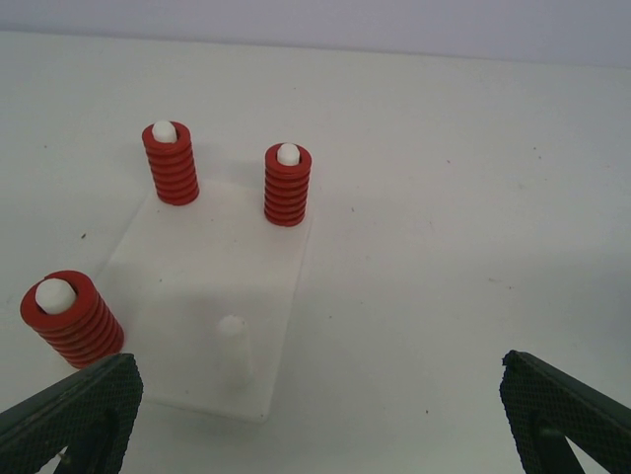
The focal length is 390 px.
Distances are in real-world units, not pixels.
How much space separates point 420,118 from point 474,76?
133 millimetres

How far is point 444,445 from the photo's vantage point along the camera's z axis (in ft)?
0.69

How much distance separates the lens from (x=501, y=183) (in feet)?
1.15

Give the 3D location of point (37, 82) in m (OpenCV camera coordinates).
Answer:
(-0.270, -0.155, 0.374)

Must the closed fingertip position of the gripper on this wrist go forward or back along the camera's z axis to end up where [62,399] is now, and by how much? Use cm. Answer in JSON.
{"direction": "back", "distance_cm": 2.6}

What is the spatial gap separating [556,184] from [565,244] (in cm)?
7.6

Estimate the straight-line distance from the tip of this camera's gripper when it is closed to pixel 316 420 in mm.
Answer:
132

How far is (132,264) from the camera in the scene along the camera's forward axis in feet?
0.81

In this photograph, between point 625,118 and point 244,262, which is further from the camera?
point 625,118

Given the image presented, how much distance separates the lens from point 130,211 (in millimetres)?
287

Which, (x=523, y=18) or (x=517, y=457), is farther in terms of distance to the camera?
(x=523, y=18)

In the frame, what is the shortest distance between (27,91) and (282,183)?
29.8 cm

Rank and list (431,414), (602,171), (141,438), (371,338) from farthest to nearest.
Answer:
(602,171)
(371,338)
(431,414)
(141,438)

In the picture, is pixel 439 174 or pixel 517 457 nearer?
pixel 517 457

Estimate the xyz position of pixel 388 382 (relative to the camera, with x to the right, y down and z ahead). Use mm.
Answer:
(44, 83, 228)

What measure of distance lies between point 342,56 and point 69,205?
1.122 ft

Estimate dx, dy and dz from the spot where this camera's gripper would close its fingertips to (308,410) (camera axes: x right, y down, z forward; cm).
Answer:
(-0.4, 5.9, 11.8)

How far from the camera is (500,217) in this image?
32.2 cm

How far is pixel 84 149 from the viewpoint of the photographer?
323 millimetres

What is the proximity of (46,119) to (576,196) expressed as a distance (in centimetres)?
48.3

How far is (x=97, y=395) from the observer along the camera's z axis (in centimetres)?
7.9

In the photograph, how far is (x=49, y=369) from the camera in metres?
0.21

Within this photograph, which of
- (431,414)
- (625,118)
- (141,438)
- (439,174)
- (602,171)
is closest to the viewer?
(141,438)

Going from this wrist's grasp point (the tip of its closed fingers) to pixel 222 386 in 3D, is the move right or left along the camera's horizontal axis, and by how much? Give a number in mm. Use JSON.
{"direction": "left", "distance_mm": 52}

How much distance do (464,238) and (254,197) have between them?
6.57 inches

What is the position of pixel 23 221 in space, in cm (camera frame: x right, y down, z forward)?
(-20.7, -1.4, 27.2)

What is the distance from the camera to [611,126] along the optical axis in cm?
43.0
